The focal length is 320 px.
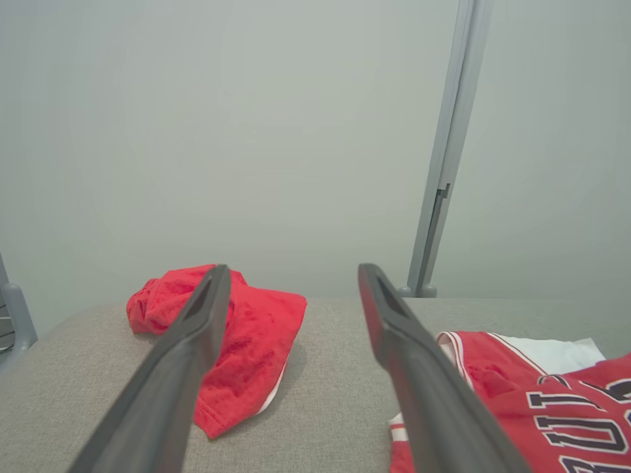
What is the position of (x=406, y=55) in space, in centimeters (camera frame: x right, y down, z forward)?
(18.0, -35.8, 65.2)

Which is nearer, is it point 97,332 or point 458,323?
point 97,332

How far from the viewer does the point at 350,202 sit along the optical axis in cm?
73.8

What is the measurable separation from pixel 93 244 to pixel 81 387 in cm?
50.9

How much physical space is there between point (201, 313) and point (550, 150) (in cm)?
90.1

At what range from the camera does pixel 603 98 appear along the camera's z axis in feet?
2.360

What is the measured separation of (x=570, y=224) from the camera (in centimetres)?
81.7

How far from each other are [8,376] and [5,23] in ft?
2.098

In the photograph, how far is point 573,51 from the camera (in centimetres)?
68.3

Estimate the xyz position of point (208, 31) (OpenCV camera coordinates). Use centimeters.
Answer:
(-20.0, -38.4, 60.1)

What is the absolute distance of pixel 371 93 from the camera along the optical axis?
2.193 ft

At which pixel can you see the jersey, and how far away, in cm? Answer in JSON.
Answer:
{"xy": [603, 407], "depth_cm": 25.1}

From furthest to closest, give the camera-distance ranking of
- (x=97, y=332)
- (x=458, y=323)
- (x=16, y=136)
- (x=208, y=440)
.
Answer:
(x=16, y=136), (x=458, y=323), (x=97, y=332), (x=208, y=440)

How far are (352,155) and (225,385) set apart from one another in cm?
55.2

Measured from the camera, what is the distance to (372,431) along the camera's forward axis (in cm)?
26.5

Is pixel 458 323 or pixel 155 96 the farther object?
pixel 155 96

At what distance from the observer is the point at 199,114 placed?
2.119 ft

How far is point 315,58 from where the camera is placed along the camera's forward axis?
63.7 cm
